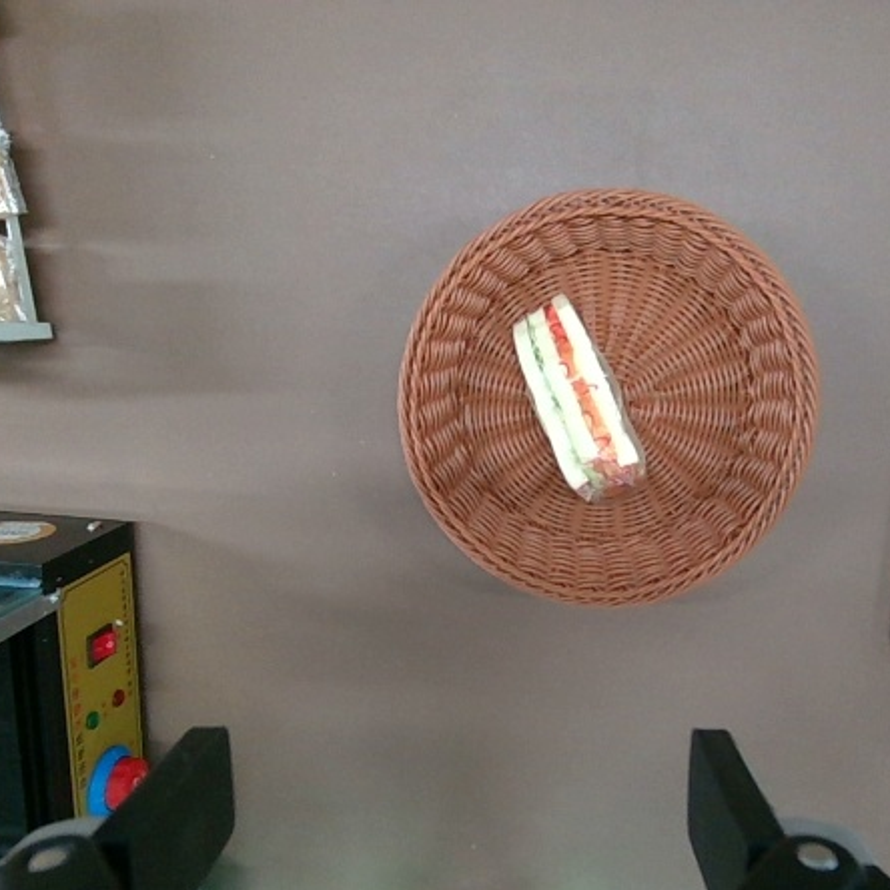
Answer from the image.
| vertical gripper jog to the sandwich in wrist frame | up: 2.2 inches |
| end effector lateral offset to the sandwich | right: 2.0 inches |
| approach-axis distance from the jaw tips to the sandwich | 14.0 inches |
